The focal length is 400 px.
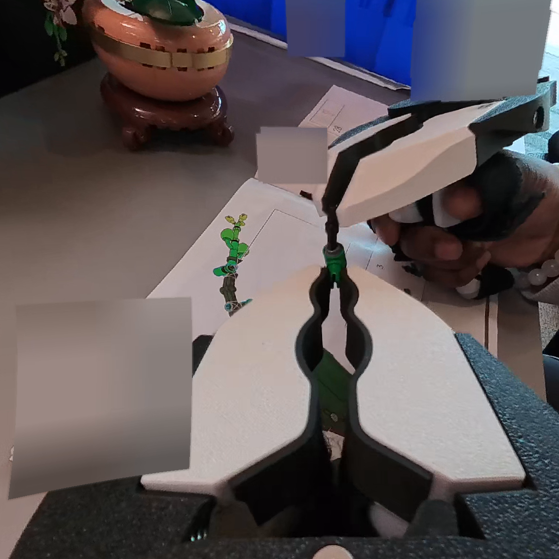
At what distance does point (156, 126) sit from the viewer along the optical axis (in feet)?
0.883

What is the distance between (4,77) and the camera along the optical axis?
11.35 inches

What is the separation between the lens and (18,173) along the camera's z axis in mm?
245

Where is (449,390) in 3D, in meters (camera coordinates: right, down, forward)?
(0.035, 0.023, 0.074)

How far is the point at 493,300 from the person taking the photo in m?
0.227

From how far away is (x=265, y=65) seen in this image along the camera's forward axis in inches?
15.89

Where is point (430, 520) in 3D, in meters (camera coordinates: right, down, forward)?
(0.023, 0.035, 0.054)

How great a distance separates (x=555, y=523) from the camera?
5.1 centimetres

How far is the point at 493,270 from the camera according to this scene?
0.217 m

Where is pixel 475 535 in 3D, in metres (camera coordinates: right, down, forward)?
(0.029, 0.038, 0.053)

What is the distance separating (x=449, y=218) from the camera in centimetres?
15.7

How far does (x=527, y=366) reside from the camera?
19.7 centimetres
